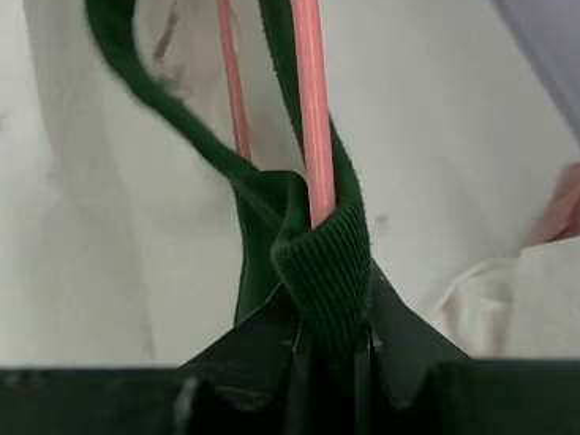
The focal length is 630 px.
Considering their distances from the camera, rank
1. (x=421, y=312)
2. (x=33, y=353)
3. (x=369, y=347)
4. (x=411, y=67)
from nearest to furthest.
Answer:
1. (x=369, y=347)
2. (x=33, y=353)
3. (x=421, y=312)
4. (x=411, y=67)

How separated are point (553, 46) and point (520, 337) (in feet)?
1.272

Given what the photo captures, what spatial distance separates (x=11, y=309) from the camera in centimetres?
50.9

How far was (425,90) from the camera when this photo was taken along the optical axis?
0.659m

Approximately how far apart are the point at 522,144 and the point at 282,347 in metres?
0.622

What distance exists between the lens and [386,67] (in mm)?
663

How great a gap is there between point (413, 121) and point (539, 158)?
5.67 inches

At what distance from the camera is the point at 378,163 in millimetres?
613

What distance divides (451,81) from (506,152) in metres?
0.100

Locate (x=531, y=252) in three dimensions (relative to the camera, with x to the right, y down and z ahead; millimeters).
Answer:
(197, 28, 496)

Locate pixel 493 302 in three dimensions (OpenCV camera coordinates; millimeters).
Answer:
(173, 72, 522)

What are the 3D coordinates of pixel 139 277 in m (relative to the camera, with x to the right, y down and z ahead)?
(-0.124, 0.049, 0.532)

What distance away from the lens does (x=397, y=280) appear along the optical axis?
0.566m

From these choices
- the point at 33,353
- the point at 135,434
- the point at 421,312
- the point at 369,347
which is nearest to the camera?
the point at 135,434

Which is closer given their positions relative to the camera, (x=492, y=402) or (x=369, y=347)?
(x=492, y=402)

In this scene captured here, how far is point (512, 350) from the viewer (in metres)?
0.480

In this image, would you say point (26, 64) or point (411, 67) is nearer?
point (26, 64)

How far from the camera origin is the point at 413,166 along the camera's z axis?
2.026 ft

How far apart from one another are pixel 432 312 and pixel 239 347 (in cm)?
47.3

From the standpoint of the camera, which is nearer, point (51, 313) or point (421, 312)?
point (51, 313)

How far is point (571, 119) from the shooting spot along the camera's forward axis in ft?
2.220

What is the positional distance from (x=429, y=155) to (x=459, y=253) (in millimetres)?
107

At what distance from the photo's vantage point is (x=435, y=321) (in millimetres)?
535
